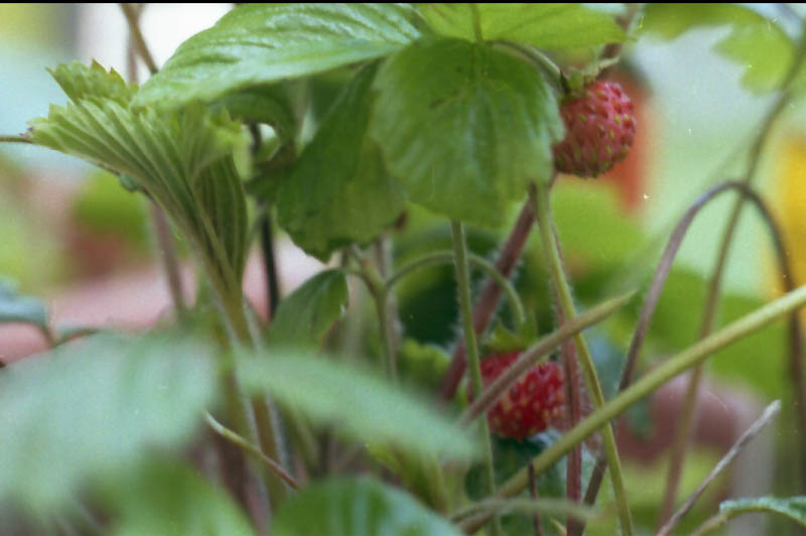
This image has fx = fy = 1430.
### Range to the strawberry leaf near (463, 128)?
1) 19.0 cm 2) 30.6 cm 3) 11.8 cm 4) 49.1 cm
1

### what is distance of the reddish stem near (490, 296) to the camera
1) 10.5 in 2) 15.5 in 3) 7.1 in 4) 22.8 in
1

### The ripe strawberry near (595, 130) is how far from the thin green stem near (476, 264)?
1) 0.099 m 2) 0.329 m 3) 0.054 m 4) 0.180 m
3

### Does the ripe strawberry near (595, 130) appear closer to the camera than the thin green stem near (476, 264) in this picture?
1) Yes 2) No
1

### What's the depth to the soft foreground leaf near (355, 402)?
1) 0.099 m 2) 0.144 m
2

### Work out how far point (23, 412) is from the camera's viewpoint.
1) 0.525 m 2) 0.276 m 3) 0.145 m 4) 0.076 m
3

